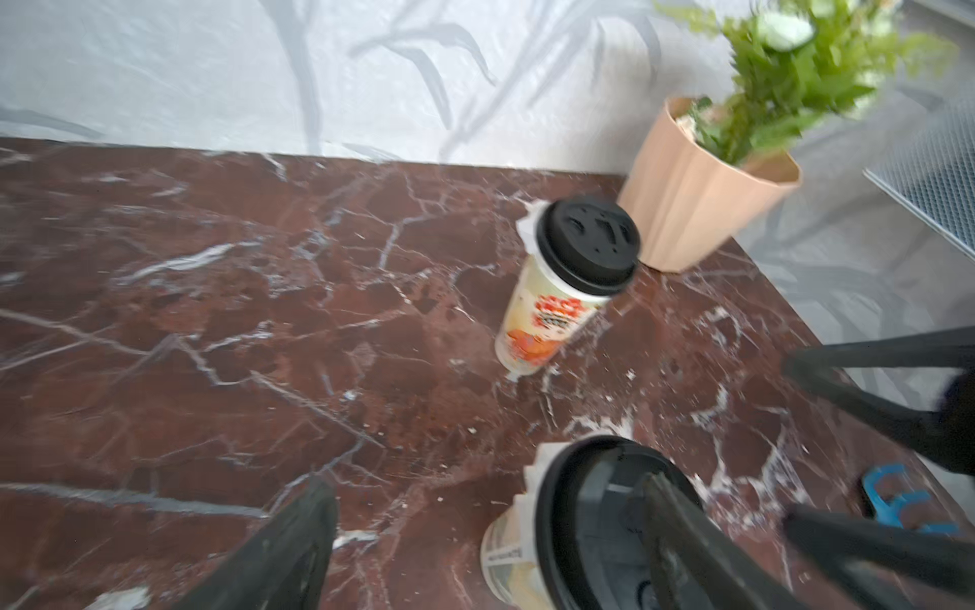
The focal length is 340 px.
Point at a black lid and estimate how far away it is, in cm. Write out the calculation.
Position in the image: (587, 232)
Edge pixels: (537, 226), (636, 261)
Apparent span = √((636 − 537)² + (261 − 226)²) = 105 px
Actual span ≈ 7.8 cm
Distance = focal length × actual span / apparent span = 340 × 7.8 / 105 = 25.3 cm
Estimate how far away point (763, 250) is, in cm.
69.8
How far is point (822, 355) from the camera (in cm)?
16.7
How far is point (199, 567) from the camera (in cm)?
24.2
